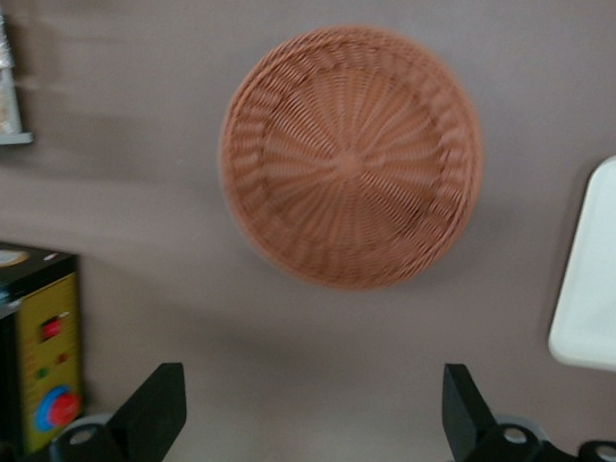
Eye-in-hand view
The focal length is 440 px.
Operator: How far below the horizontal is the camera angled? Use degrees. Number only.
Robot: 72
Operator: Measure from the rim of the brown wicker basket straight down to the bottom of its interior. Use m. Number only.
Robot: 0.047
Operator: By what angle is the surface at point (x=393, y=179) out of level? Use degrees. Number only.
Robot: 1
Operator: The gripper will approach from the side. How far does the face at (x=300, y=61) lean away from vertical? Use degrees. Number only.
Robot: 32
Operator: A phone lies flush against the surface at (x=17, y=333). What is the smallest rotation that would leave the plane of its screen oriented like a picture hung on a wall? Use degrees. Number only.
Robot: 5
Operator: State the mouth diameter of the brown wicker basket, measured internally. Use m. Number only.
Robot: 0.275
